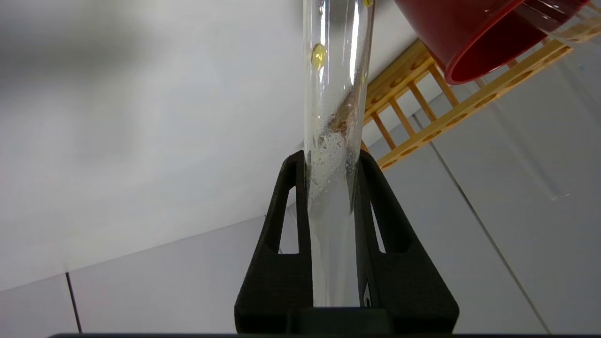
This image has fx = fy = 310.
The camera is 5.6 inches above the work surface.
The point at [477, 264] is 10.8 inches above the work surface.
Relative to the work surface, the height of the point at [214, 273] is 3.5 inches.
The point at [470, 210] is 7.7 inches above the work surface.
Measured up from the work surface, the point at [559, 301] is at 13.9 inches.
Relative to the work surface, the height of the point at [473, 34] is 3.5 inches.
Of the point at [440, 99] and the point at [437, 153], the point at [440, 99] is lower.
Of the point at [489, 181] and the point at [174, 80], the point at [174, 80] is lower.
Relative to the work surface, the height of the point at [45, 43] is 0.0 inches.
